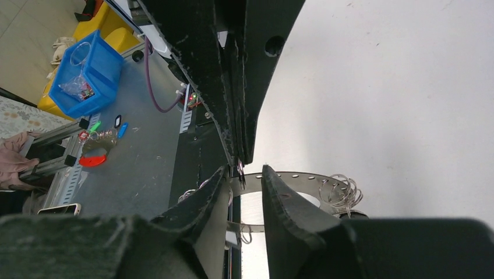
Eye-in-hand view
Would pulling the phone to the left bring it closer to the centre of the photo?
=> no
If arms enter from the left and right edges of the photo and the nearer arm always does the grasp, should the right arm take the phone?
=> no
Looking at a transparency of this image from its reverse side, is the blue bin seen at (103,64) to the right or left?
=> right
